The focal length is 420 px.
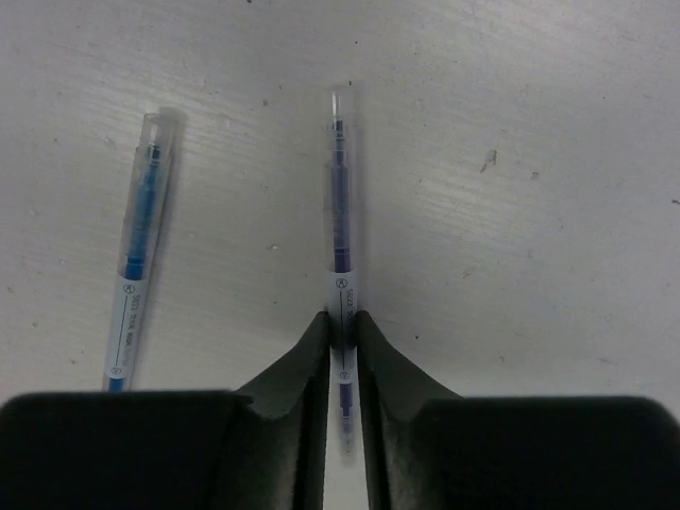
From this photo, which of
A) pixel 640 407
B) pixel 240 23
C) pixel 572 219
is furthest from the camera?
pixel 572 219

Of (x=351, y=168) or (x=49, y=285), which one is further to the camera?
(x=49, y=285)

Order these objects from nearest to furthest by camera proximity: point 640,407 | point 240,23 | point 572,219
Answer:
point 640,407, point 240,23, point 572,219

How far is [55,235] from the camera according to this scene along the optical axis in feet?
0.448

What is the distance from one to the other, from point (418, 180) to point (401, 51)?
35mm

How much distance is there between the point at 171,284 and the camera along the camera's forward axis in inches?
5.69

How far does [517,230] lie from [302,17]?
87 mm

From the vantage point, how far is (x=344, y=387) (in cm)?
16.1

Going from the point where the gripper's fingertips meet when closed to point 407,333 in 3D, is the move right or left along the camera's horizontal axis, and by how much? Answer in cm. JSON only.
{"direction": "right", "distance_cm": 2.3}

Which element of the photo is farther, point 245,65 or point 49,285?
point 49,285

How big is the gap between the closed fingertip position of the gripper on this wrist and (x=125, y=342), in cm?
8.2

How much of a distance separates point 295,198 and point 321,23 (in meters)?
0.048

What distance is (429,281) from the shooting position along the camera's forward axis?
0.141m

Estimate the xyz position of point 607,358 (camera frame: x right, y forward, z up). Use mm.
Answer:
(98, 156, -37)

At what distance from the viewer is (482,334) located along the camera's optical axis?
0.498 ft

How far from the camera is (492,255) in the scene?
13.6cm

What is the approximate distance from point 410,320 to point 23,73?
0.449ft

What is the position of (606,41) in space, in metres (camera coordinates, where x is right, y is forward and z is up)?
(0.065, 0.104, 0.056)

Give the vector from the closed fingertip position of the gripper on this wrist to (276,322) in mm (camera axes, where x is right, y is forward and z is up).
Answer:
(-25, 2, -4)

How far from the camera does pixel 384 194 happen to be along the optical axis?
0.126 meters

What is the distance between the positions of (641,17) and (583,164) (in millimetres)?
37

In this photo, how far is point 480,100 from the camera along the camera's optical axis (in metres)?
0.112

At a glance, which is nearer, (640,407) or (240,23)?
(640,407)

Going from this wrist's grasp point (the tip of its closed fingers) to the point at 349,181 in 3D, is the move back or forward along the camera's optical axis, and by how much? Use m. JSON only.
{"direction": "back", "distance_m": 0.025}

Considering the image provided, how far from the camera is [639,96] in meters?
0.110

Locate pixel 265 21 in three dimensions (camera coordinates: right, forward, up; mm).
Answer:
(-21, 104, 60)

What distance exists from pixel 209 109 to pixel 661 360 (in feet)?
0.592
